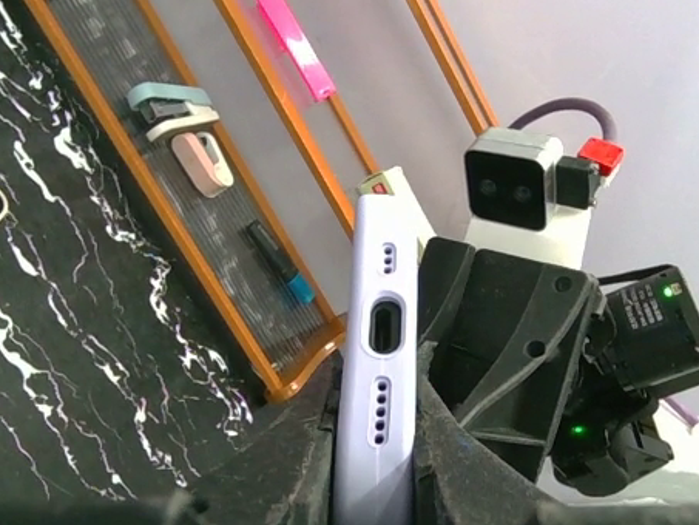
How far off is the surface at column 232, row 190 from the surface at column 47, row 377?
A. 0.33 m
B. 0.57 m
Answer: A.
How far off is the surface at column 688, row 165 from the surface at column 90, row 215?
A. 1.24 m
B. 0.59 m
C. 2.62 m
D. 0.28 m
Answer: B.
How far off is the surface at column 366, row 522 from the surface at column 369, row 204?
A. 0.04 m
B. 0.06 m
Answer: B.
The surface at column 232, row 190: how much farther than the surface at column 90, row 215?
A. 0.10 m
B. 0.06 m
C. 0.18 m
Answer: C.
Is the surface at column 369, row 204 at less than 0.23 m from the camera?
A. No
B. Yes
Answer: B.
